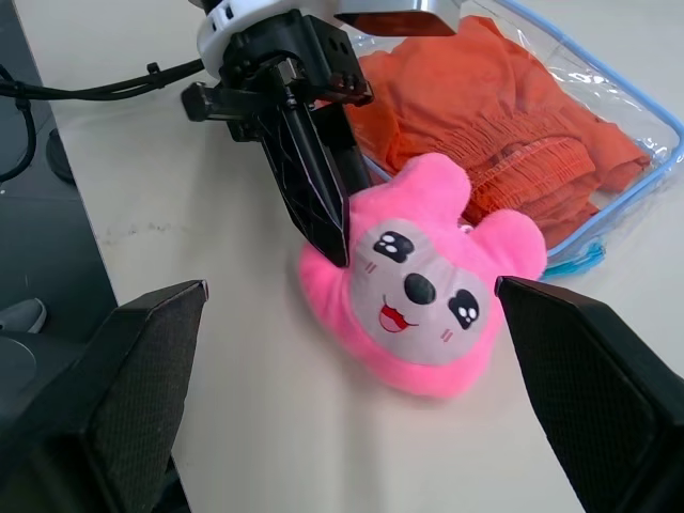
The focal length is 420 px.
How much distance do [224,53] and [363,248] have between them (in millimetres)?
100

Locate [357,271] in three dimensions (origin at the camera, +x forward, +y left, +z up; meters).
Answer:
(0.172, -0.009, -0.007)

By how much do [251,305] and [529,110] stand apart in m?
0.218

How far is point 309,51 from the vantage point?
167 mm

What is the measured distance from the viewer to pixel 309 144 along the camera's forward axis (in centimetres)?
17.1

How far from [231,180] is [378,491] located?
0.644 ft

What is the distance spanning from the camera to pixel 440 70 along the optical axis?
0.949ft

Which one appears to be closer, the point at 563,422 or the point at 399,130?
the point at 563,422

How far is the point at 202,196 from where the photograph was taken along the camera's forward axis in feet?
0.874

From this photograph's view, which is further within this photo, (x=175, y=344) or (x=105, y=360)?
(x=175, y=344)

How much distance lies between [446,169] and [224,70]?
103mm

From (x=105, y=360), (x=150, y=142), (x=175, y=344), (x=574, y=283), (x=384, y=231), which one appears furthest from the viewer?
(x=150, y=142)

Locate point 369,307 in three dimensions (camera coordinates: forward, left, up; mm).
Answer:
(170, -13, -21)

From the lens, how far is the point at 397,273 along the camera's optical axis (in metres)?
0.163

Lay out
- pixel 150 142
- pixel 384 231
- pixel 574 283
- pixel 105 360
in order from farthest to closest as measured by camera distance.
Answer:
pixel 150 142 → pixel 574 283 → pixel 384 231 → pixel 105 360

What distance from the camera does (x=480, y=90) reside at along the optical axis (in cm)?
28.7

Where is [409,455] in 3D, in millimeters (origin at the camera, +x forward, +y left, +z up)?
(182, -32, -87)

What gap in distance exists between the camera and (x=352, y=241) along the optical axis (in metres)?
0.174

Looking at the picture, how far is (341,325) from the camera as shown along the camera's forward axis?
180mm

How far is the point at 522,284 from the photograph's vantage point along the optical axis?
0.092 metres

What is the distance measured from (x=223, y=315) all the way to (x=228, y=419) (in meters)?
0.053

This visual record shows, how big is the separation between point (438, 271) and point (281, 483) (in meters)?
0.111

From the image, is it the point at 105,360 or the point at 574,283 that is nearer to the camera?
the point at 105,360
